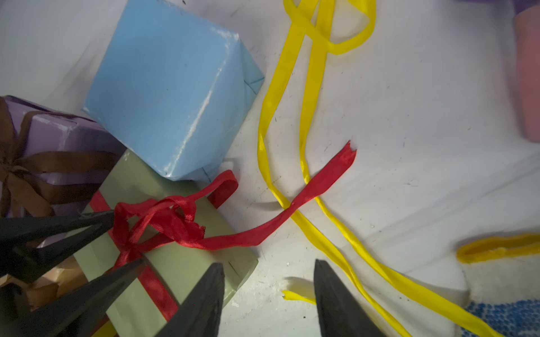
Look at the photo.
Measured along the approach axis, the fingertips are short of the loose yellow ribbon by 0.153 m.
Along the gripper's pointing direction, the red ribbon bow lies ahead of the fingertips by 0.063 m.
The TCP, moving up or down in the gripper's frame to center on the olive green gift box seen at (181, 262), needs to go 0.064 m down.
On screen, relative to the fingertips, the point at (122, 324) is lower.
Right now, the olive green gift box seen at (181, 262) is 0.115 m from the gripper tips.
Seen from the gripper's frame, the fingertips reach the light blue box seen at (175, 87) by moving 0.082 m to the left, 0.070 m up and 0.115 m forward.
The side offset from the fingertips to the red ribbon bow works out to 0.075 m to the left.
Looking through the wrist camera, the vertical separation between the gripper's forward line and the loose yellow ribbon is 0.049 m up.
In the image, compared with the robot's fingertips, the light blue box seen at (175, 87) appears higher.
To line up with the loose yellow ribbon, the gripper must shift right.
